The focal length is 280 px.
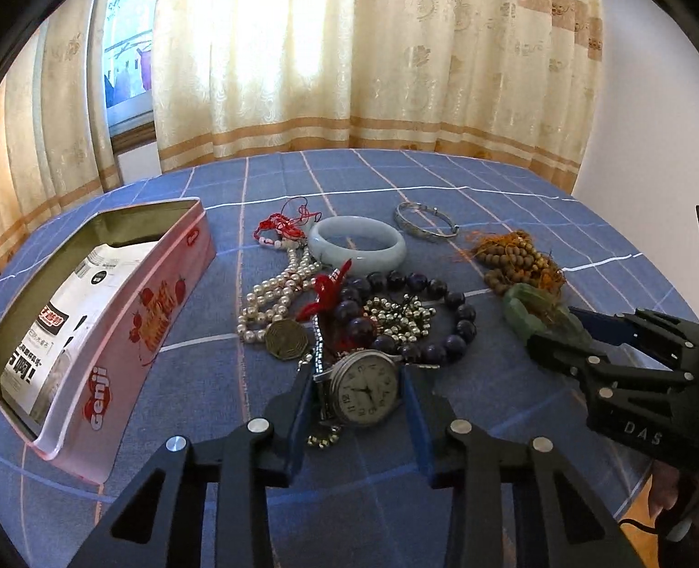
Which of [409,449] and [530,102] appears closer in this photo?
[409,449]

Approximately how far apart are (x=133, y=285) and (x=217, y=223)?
14.3 centimetres

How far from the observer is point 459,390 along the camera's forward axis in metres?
0.126

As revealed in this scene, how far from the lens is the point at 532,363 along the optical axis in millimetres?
137

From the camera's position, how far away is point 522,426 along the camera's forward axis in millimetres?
107

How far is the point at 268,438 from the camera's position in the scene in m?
0.069

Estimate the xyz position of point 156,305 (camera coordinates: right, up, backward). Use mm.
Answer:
(-112, -11, -135)

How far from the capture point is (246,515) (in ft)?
0.137

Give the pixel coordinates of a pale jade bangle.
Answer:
[357, 243]

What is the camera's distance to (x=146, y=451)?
0.088m

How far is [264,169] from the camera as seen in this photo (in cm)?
36.7

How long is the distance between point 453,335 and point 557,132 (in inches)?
52.65

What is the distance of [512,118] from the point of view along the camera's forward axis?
853 mm

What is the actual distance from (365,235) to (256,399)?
15.8 cm

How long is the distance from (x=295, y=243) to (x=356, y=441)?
5.87 inches

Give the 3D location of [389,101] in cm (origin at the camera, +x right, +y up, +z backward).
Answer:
(11.4, 54.1, -70.0)

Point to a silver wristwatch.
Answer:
(366,388)

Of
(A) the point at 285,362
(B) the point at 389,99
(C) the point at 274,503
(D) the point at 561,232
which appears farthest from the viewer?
(B) the point at 389,99

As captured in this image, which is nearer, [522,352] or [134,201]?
[522,352]

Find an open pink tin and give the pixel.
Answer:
[103,314]
